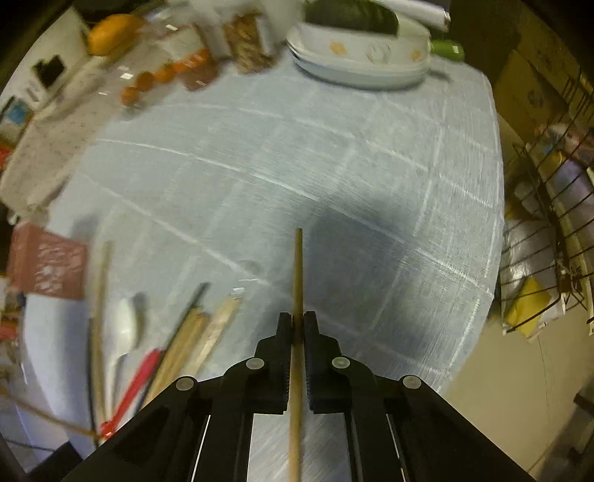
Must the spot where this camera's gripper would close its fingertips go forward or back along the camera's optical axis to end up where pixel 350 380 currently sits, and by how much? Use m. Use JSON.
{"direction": "back", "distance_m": 0.059}

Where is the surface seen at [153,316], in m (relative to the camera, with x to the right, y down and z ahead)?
(-0.121, 0.046, 0.160)

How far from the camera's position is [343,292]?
0.148 metres

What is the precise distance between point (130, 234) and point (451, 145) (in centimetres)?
32.9

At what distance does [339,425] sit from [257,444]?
0.063 m

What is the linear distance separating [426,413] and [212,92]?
1.142 feet

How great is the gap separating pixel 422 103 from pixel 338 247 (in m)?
0.197

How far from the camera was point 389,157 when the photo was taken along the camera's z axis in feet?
0.548

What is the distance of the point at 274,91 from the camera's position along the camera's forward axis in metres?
0.204

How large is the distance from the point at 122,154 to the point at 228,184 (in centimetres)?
20.6

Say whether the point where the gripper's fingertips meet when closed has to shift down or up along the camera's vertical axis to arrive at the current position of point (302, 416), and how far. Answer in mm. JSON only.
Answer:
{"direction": "down", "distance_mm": 70}

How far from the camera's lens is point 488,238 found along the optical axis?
0.140 metres

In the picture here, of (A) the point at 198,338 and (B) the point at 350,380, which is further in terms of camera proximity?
(A) the point at 198,338

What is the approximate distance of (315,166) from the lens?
0.173 meters

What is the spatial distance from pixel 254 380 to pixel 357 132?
0.200m

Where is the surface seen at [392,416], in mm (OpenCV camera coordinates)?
(33, 55, 62)

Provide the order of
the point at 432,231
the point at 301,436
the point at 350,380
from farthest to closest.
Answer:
the point at 432,231 → the point at 301,436 → the point at 350,380

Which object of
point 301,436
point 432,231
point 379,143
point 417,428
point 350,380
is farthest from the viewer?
point 379,143

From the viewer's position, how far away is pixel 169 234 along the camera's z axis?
0.577ft

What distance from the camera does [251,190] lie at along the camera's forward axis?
175 mm

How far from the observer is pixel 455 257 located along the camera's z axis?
0.142 meters

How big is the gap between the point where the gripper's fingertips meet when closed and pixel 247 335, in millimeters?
44

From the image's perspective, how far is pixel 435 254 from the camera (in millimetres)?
145

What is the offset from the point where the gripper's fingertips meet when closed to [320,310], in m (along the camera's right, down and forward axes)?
(0.013, -0.003, 0.018)

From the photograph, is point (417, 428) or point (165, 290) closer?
point (417, 428)

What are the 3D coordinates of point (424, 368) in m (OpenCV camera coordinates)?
(0.087, 0.075, 0.128)
